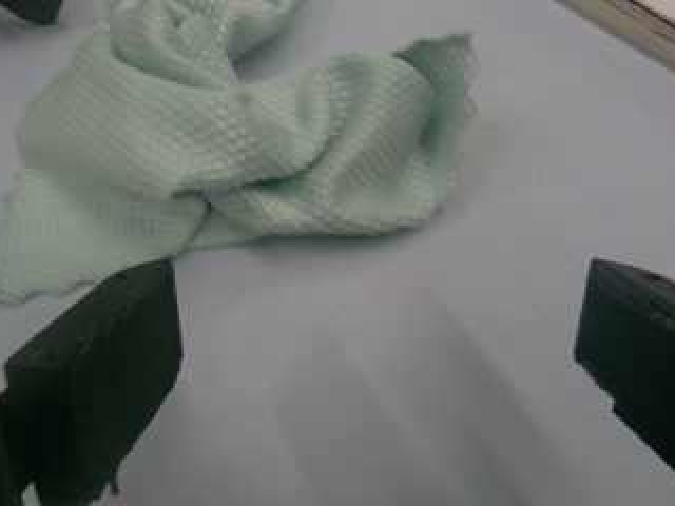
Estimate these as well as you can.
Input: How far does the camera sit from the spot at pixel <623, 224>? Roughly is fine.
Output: It's roughly 148 mm from the lens.
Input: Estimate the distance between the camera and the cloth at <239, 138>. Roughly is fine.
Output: Depth: 132 mm.
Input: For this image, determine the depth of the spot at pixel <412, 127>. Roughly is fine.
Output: Close to 145 mm.
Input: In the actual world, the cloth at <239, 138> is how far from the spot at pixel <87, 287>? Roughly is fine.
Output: It's about 66 mm.
